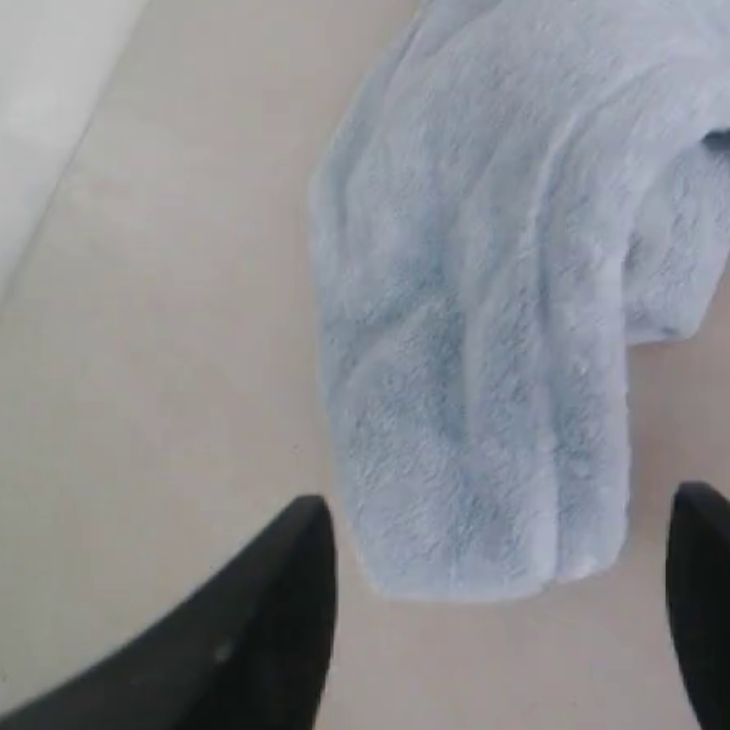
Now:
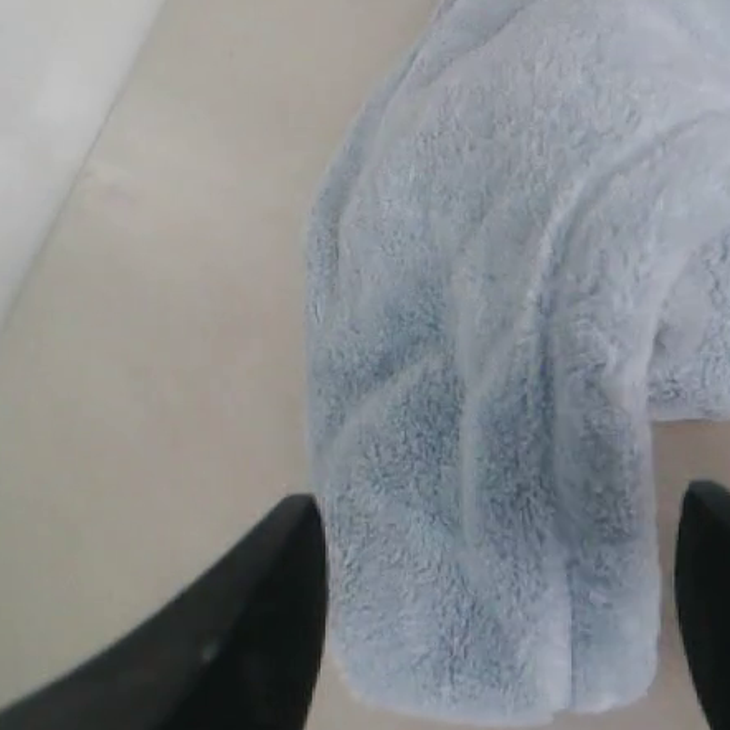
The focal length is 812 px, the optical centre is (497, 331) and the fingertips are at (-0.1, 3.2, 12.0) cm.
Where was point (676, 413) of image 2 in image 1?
[642, 334]
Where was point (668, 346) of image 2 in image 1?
[638, 262]
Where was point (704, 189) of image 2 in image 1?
[672, 114]
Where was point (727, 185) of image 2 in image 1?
[690, 111]
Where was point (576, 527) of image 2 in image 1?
[563, 411]
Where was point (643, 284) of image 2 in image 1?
[622, 193]
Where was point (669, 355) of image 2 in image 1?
[638, 277]
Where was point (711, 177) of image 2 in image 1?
[677, 105]
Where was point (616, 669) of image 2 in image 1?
[594, 532]
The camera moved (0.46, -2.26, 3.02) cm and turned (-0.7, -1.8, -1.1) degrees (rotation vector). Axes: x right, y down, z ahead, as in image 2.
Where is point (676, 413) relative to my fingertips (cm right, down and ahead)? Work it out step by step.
Same point in image 1: (642, 334)
Lens distortion: small
With the camera's turn undone = (642, 334) rotated by (0.7, 1.8, 1.1) degrees = (668, 327)
Shift in y = 327 - 413 = -86 px
Pixels from centre = 327 - 331 = -4 px
Depth = (focal length × move down - pixels from centre × move ahead) / shift = (812 × (-2.26) - (-4) × 3.02) / (-86) = (-1835.12 - (-12.08)) / (-86) = -1823.04 / (-86) = 21.2 cm
Right of the camera = (x - centre x) × depth / focal length = (676 - 497) × 21.2 / 812 = 4.7 cm
Down from the camera = (y - centre y) × depth / focal length = (413 - 331) × 21.2 / 812 = 2.1 cm
Offset = (right, down, depth) - fingertips = (4.7, 2.1, 21.2) - (-0.1, 3.2, 12.0) = (4.8, -1.1, 9.2) cm
Would closing now pinch that exact spot? no
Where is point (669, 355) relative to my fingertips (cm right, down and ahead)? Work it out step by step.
Same point in image 1: (638, 277)
Lens distortion: small
With the camera's turn undone = (638, 277) rotated by (0.7, 1.8, 1.1) degrees = (666, 270)
Shift in y = 270 - 355 = -85 px
Pixels from centre = 270 - 331 = -61 px
Depth = (focal length × move down - pixels from centre × move ahead) / shift = (812 × (-2.26) - (-61) × 3.02) / (-85) = (-1835.12 - (-184.22)) / (-85) = -1650.9 / (-85) = 19.4 cm
Right of the camera = (x - centre x) × depth / focal length = (669 - 497) × 19.4 / 812 = 4.1 cm
Down from the camera = (y - centre y) × depth / focal length = (355 - 331) × 19.4 / 812 = 0.6 cm
Offset = (right, down, depth) - fingertips = (4.1, 0.6, 19.4) - (-0.1, 3.2, 12.0) = (4.2, -2.6, 7.4) cm
Would closing now pinch that exact spot? no
